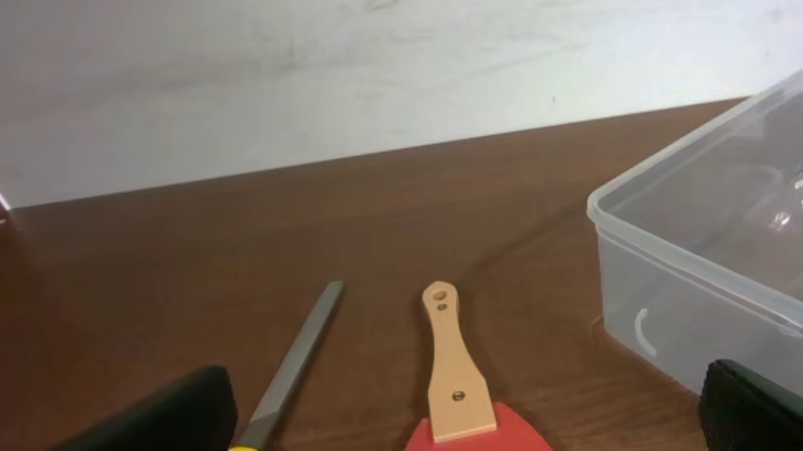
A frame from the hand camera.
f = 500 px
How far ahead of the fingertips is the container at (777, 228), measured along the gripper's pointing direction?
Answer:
Approx. 277 millimeters.
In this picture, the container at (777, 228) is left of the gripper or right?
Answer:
Should be right.
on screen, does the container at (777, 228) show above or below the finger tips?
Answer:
In the photo, the container at (777, 228) is above the finger tips.
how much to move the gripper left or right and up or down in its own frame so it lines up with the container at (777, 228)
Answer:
Move the gripper 244 millimeters right and 111 millimeters down.
